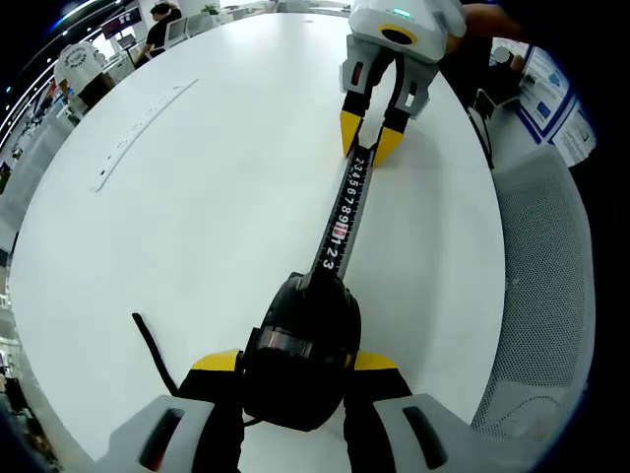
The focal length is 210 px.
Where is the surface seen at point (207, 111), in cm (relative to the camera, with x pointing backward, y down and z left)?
(-23.4, -20.4, 14.0)

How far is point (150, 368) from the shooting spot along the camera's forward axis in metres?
0.13

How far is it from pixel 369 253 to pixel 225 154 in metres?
0.18

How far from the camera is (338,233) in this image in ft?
0.56

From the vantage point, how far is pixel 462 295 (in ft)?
0.54

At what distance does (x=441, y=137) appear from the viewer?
0.24 metres

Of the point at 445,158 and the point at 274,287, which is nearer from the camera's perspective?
the point at 274,287

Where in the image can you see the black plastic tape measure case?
[300,340]

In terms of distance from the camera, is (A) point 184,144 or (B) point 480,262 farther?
(A) point 184,144

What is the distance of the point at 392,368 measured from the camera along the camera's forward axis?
0.08m

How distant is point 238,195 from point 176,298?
111 millimetres

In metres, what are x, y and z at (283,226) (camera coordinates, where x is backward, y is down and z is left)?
(-0.179, -0.021, 0.017)

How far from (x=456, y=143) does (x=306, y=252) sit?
31.2 centimetres

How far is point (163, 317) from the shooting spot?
149mm

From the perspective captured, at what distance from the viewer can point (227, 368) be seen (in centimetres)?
7.8

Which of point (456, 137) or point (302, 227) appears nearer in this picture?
point (302, 227)

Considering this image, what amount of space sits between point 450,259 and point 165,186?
0.32 metres

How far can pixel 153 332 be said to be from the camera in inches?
5.65
